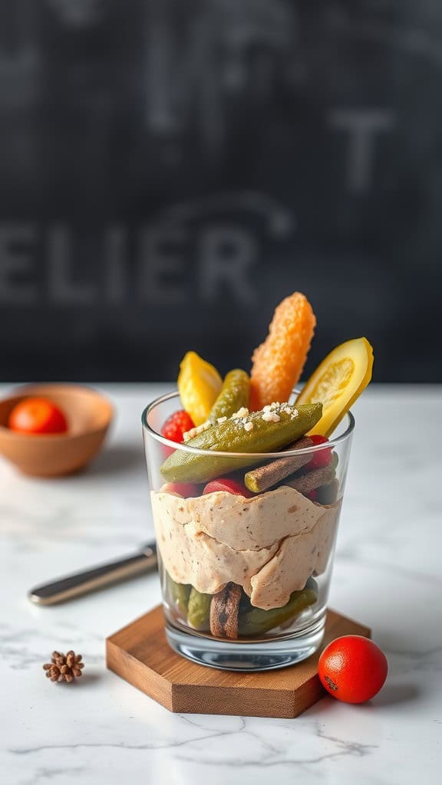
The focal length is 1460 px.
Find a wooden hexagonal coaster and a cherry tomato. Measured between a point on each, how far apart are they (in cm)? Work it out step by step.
Wooden hexagonal coaster: at (212, 684), depth ≈ 57.0 cm
Cherry tomato: at (352, 668), depth ≈ 56.6 cm
Difference in the image plane ≈ 5.5 cm
Depth difference = 57.0 - 56.6 = 0.4 cm
Distance = √(difference in the image plane² + depth difference²) = √(5.5² + 0.4²) = 5.5 cm
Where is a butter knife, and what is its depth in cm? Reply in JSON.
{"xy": [95, 577], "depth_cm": 66.9}
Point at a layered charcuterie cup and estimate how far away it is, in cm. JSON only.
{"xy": [246, 541], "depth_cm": 54.8}
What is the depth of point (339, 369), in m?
0.585
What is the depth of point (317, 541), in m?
0.568
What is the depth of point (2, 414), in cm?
84.6
